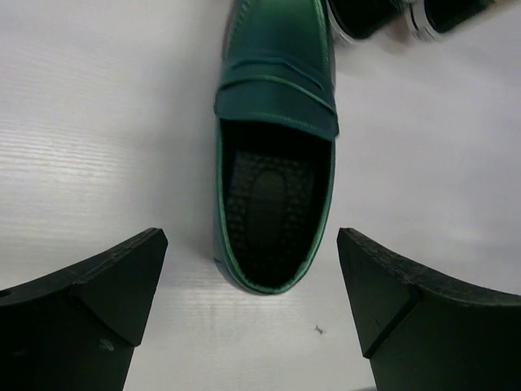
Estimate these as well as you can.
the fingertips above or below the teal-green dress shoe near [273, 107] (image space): below
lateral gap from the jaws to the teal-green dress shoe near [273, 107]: 0.5 inches right
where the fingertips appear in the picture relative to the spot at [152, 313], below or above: above
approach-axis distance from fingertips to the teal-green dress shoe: 4.1 inches
